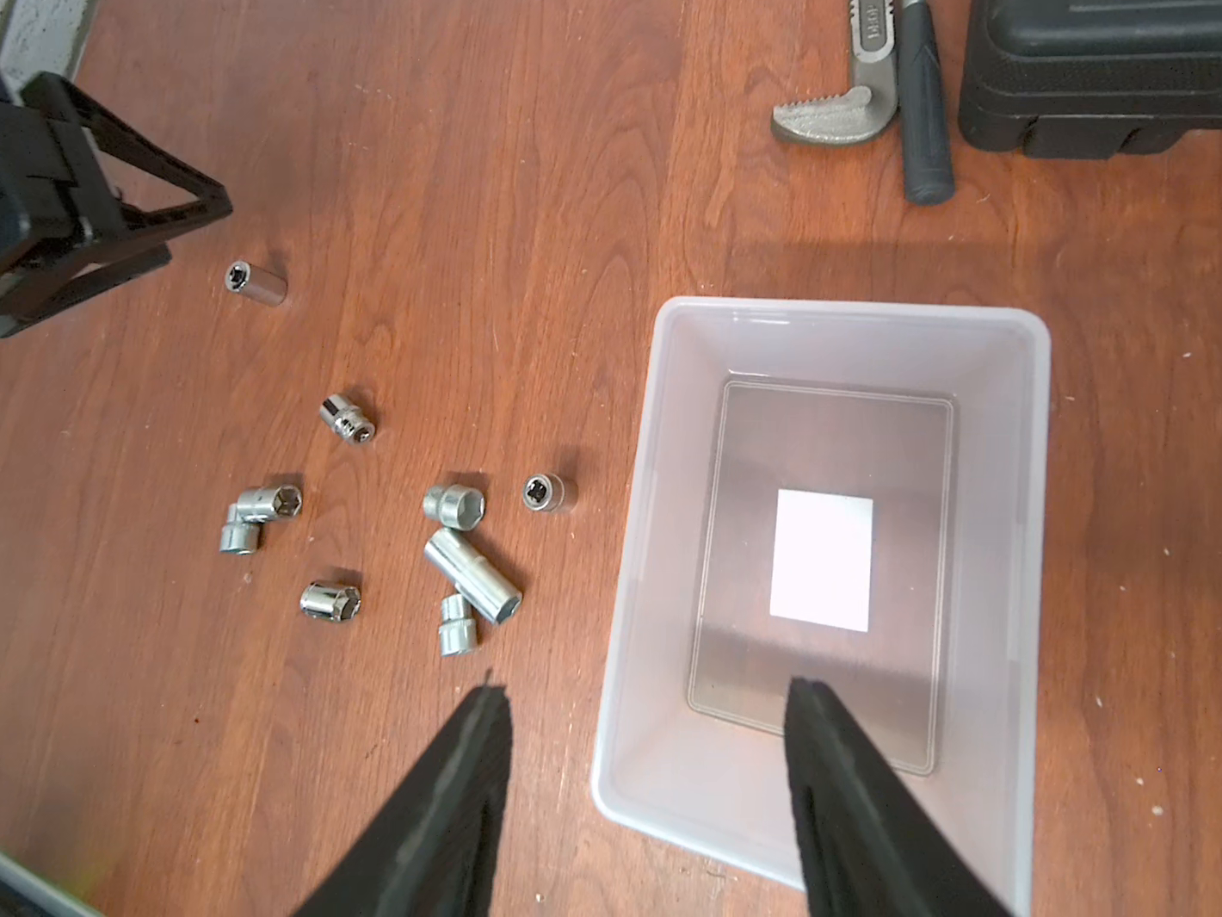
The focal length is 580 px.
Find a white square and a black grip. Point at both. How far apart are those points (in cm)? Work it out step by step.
White square: at (820, 560), depth ≈ 22.4 cm
Black grip: at (923, 88), depth ≈ 24.0 cm
Gap in the image plane ≈ 18.4 cm
Depth gap = 24.0 - 22.4 = 1.6 cm
Distance = sqrt(gap in the image plane^2 + depth gap^2) = sqrt(18.4^2 + 1.6^2) = 18.5 cm
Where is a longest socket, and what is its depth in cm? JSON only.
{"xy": [471, 565], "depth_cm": 26.2}
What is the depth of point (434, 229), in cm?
32.8
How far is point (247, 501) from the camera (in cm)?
31.1
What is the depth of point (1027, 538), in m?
0.148
